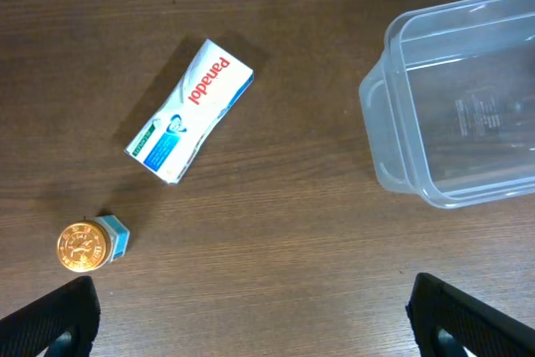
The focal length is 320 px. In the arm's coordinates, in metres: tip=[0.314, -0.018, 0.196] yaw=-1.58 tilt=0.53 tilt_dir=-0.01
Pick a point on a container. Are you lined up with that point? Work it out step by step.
Container: at (467, 87)
Spot straight below the gripper: (255, 231)
Offset right in the image ≈ 0.205 m
Offset up in the image ≈ 0.140 m
Image right, in the arm's axes = (cos(yaw), sin(yaw)) = (cos(-1.58), sin(-1.58)) = (-0.009, -1.000)
Image up, in the arm's axes = (-sin(yaw), cos(yaw)) = (1.000, -0.009)
Move = offset right * image right + offset up * image up = 0.205 * (-0.009, -1.000) + 0.140 * (1.000, -0.009) = (0.138, -0.206) m
Target = tip + move = (0.314, -0.018) + (0.138, -0.206) = (0.452, -0.224) m
Distance to move = sqrt(0.138^2 + (-0.206)^2) = 0.248 m
Lined up (within 0.02 m)? 0.248 >= 0.02, so no
